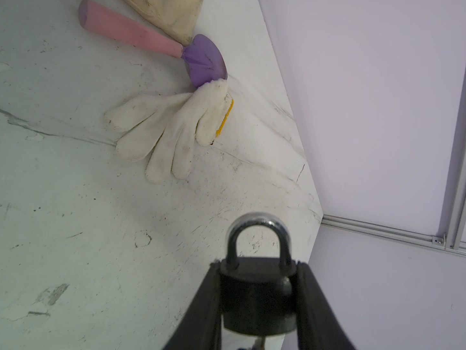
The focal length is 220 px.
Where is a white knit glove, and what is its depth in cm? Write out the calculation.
Pixel: (170, 121)
Endpoints: (166, 96), (182, 178)
Apparent size = √((182 - 166)² + (178 - 96)²) = 84 px
True size ≈ 10.8 cm
Distance from the camera = focal length · true size / apparent size = 220 · 10.8 / 84 = 28.3 cm
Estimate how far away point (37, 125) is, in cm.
19.5
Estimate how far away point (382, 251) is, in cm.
73.3
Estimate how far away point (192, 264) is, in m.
0.34
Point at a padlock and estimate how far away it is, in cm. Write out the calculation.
Pixel: (258, 302)
Endpoints: (220, 274), (294, 274)
Apparent size = 294 - 220 = 74 px
True size ≈ 2.9 cm
Distance from the camera = focal length · true size / apparent size = 220 · 2.9 / 74 = 8.6 cm
